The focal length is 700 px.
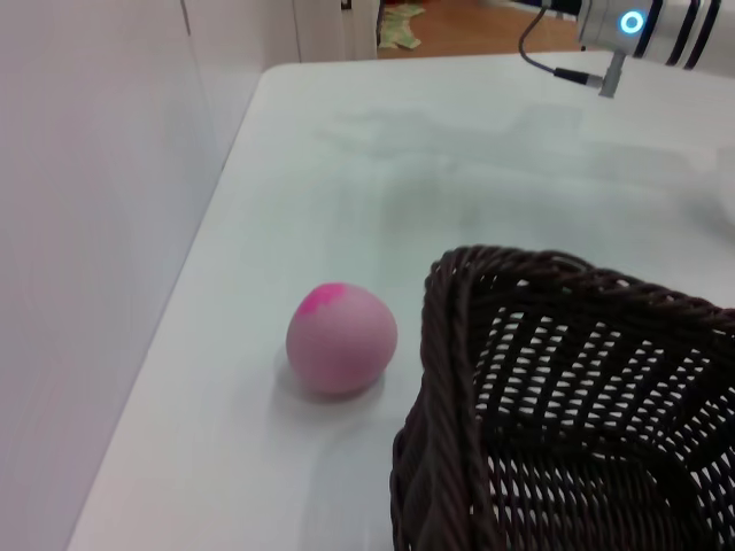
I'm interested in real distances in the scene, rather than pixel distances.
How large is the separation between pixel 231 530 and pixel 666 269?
0.340m

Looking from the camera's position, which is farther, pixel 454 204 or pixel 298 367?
pixel 454 204

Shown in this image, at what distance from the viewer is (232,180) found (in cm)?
61.2

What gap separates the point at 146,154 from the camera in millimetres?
456

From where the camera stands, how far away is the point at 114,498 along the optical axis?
388mm

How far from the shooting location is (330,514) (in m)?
0.369

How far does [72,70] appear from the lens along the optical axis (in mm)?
360

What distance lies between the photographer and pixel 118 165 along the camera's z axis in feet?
1.372

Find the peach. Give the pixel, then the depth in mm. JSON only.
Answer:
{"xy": [341, 339], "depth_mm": 386}

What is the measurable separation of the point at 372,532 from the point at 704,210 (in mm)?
364

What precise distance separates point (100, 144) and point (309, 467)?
21.5 centimetres

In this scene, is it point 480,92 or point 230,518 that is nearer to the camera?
point 230,518

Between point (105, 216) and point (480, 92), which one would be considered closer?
point (105, 216)

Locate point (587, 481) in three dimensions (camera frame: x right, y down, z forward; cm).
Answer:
(11.5, 10.3, 35.7)

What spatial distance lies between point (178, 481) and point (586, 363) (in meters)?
0.227

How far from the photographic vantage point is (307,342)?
392mm

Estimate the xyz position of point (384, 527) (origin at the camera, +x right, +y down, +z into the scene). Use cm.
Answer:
(1.2, 12.8, 36.1)

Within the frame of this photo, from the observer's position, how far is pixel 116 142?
413 millimetres
